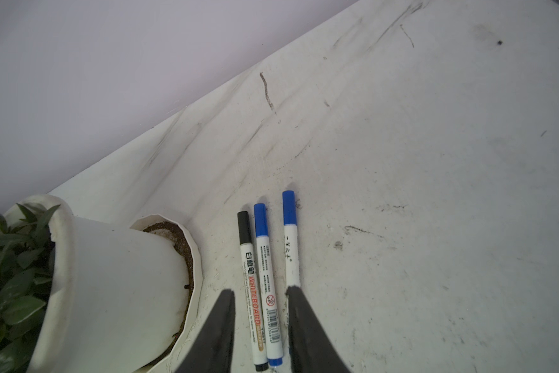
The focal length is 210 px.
Operator: Is the ribbed blue cap located at [273, 360] still farther away than 5.4 centimetres along the line the tool tip is pointing? (Y/N)
Robot: N
Operator: Still short of the white plant pot located at [119, 295] after the jaws advance 9.1 centimetres straight ahead? (Y/N)
Robot: N
Operator: How far am I from the black cap located at [244, 215], measured at the fingertips, in cm?
Robot: Distance is 14.9 centimetres.
